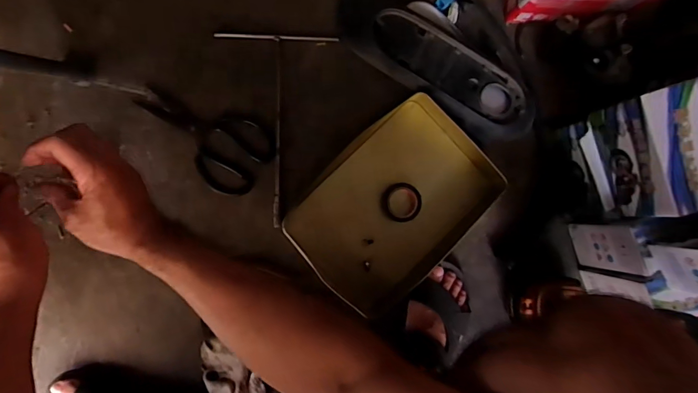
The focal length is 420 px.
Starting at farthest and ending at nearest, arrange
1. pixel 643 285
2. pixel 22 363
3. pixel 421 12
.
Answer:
1. pixel 421 12
2. pixel 643 285
3. pixel 22 363

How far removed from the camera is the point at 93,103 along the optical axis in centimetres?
64.8

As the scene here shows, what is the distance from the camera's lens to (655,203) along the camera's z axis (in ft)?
1.856

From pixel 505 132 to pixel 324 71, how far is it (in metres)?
0.313

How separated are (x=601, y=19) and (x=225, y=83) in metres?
0.626

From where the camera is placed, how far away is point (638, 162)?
57.3 cm

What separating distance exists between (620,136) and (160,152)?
0.685m

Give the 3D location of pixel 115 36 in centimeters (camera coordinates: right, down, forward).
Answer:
(-36.7, -25.2, 65.7)

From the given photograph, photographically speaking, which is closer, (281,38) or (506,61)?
(281,38)

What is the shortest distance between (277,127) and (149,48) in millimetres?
240

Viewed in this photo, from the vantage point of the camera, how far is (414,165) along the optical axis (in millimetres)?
719

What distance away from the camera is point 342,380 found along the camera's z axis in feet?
1.147

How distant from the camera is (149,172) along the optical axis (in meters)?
0.652

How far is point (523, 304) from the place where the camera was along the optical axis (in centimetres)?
66.4

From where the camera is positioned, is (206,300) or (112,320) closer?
(206,300)

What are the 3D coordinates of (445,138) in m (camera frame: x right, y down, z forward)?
(0.163, -0.098, 0.702)

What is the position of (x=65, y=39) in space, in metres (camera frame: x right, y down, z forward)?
(-0.440, -0.244, 0.648)

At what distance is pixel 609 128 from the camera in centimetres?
60.9

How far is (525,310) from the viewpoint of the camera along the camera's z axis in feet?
2.160

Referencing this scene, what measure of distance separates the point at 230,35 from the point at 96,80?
218mm

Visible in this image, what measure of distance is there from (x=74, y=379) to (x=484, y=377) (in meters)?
0.592

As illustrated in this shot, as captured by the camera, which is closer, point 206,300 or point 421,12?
point 206,300

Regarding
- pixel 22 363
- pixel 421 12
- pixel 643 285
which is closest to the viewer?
pixel 22 363
